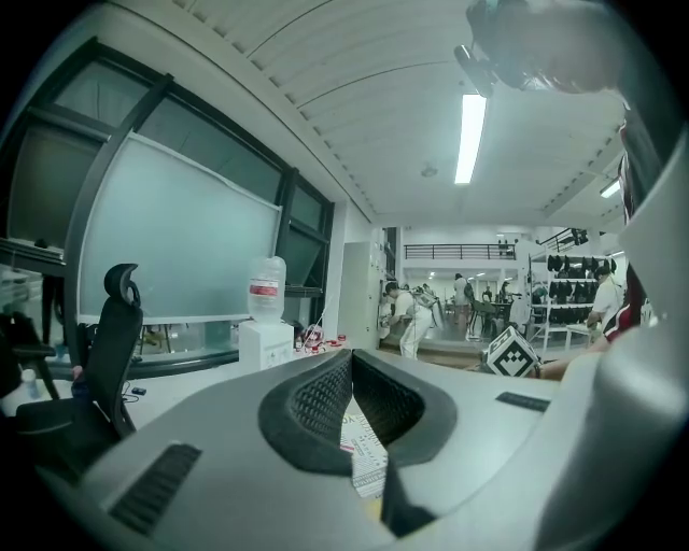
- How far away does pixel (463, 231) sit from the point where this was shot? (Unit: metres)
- Maybe 6.71 metres.
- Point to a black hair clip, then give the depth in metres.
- I can't answer that: there isn't a black hair clip in the photo.
